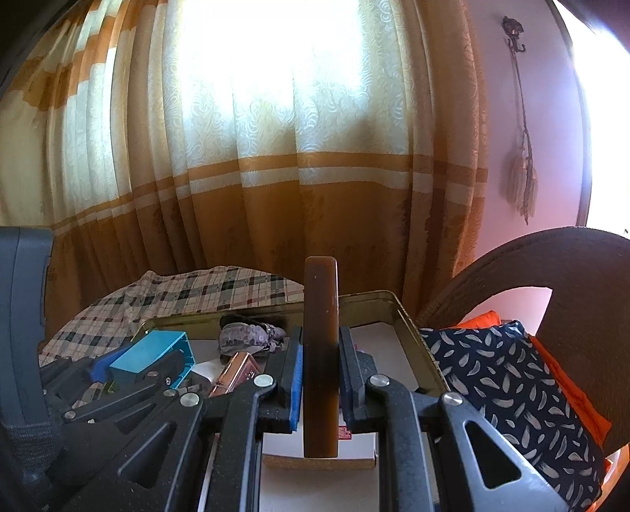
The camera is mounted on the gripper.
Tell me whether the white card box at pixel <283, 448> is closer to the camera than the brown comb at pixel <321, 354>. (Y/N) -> N
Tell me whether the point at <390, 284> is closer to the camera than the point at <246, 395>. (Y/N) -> N
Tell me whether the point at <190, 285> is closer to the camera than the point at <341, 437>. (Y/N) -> N
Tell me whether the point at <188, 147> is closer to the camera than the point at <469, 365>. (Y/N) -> N
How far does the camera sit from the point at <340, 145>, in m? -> 0.447
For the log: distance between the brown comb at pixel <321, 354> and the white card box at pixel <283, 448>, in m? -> 0.084
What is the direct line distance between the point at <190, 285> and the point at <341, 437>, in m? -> 0.360
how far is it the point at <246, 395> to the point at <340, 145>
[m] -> 0.488
